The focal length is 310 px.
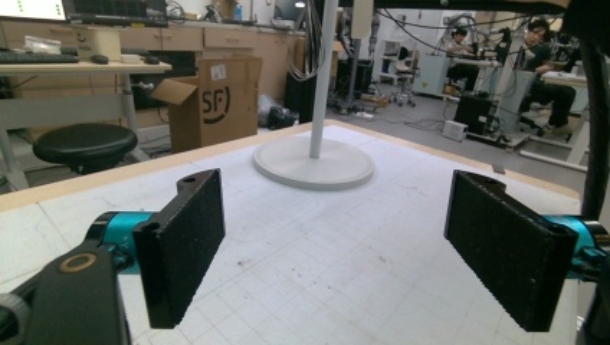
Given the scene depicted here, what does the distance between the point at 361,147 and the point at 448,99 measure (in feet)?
15.408

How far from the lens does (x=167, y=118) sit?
270.1 centimetres

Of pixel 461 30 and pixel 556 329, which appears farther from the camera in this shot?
pixel 461 30

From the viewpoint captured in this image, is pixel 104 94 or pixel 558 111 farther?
pixel 558 111

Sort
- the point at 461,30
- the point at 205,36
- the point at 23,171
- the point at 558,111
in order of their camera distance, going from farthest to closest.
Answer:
the point at 461,30 → the point at 558,111 → the point at 205,36 → the point at 23,171

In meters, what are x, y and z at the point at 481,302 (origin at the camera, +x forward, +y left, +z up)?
(0.282, -0.160, -0.119)

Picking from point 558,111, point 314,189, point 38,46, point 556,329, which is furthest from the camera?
point 558,111

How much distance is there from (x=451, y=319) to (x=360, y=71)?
378.0 cm

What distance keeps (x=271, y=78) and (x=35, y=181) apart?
2298mm

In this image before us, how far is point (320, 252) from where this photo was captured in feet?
1.077

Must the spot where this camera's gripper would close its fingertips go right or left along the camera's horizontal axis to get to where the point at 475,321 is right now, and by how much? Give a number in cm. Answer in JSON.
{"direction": "right", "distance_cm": 13.5}

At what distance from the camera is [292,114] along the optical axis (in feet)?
8.891

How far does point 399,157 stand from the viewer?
611mm

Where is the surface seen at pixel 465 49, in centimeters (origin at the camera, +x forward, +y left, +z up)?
(448.9, -231.9, 177.4)

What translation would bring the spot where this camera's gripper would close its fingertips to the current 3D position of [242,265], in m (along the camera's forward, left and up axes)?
(0.187, 0.070, -0.083)

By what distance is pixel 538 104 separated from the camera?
3.480 m

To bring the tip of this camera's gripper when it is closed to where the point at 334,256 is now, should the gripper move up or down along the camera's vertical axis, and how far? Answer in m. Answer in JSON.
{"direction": "down", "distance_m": 0.080}

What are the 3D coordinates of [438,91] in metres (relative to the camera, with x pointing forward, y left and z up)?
(4.912, -2.097, 1.276)

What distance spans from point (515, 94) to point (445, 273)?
11.216ft

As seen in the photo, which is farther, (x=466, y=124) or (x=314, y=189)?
(x=466, y=124)

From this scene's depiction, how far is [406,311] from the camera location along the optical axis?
0.872 ft

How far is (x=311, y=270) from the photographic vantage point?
0.990 feet

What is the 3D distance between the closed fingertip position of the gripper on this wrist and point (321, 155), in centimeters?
43.7

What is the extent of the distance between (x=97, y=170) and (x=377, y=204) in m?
1.078

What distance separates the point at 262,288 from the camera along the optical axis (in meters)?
0.277

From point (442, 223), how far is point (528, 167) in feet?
8.747

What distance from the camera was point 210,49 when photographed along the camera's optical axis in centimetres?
277.0
